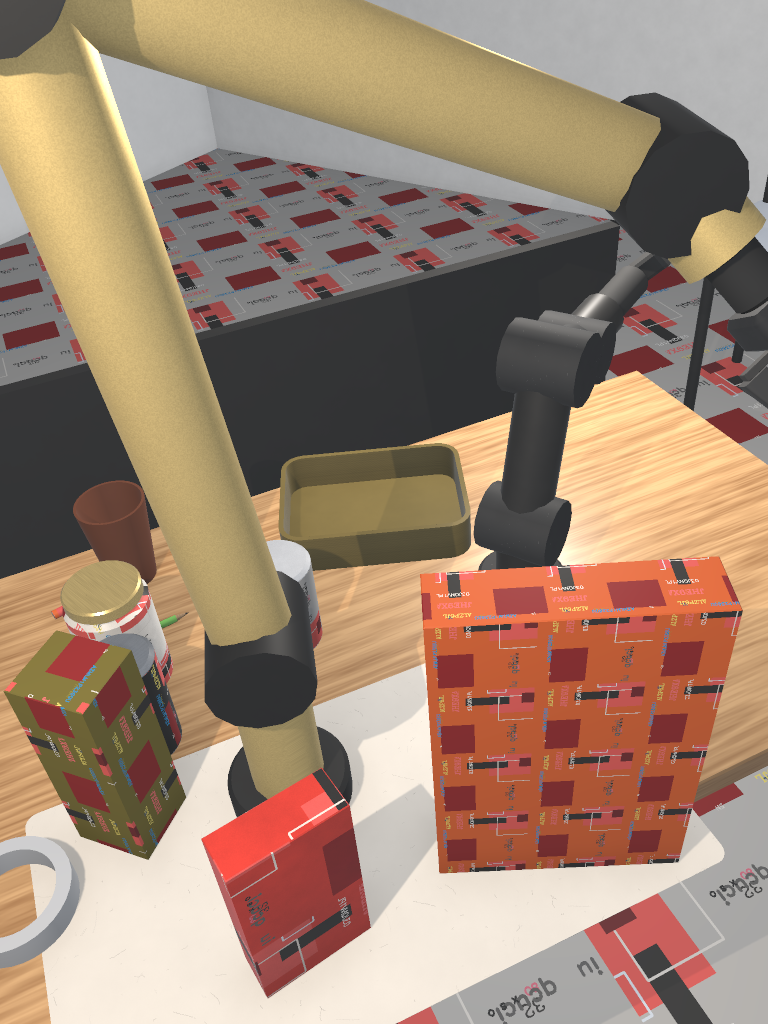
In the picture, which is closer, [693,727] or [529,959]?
[693,727]

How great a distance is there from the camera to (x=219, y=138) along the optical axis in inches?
171.61

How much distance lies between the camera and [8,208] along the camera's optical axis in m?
3.624

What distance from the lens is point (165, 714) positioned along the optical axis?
832mm

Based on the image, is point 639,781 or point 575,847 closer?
point 639,781

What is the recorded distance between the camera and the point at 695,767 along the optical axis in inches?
25.91

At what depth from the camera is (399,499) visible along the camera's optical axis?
1133 millimetres

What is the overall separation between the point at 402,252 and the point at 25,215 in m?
2.973

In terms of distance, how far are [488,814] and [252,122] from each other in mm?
4093

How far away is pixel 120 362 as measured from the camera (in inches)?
19.50

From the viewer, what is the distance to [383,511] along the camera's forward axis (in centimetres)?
111.7

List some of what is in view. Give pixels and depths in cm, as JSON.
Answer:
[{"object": "tray", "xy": [376, 504], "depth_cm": 112.8}]

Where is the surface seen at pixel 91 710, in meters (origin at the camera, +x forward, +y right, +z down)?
(0.662, -0.214, 0.145)

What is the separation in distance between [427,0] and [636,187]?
3.243 metres

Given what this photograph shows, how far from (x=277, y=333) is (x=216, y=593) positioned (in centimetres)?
60.3

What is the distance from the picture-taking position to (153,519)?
4.021ft

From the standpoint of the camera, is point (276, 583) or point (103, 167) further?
point (276, 583)

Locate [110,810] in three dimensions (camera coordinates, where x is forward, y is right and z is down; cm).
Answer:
(74.1, -22.4, 24.5)
